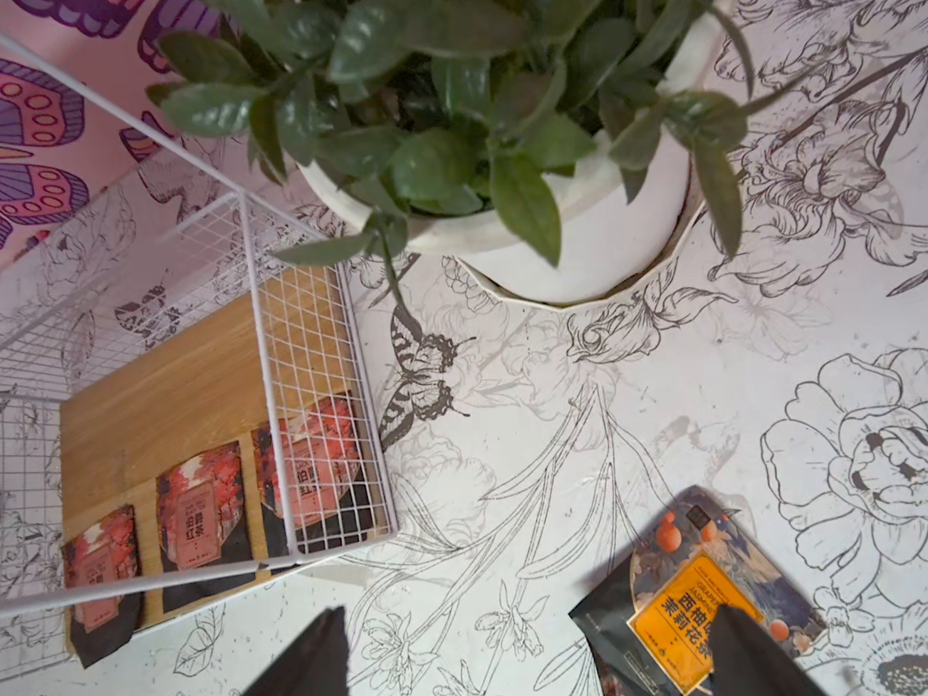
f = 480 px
### Is the arm lined up on the potted plant, give or take 4 centimetres? Answer yes or no.
No

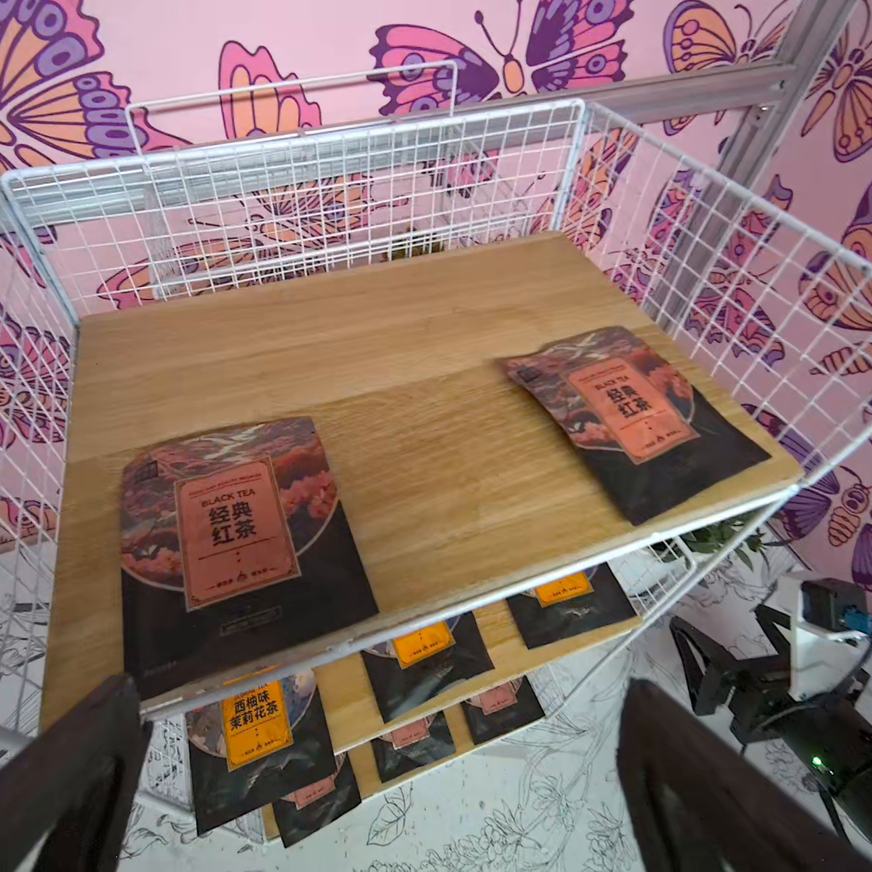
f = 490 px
### Is the arm lined up on the top board at pixel (386, 362), give or take 2 centimetres? Answer yes or no.
Yes

